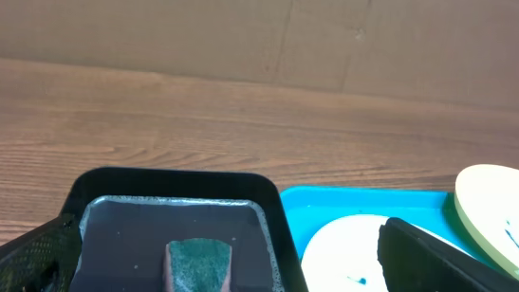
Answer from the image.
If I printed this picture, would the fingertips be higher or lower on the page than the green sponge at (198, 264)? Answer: higher
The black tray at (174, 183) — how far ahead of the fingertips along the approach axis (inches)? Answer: around 6.8 inches
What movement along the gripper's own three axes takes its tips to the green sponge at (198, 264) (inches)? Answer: 0.9 inches to the left, 4.8 inches down, 3.4 inches forward
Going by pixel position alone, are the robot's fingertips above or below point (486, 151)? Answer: below
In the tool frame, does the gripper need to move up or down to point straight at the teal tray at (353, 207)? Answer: down
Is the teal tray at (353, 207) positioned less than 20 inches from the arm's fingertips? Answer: yes
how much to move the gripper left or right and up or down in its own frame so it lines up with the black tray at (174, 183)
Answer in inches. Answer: 2.2 inches to the left, 4.4 inches down
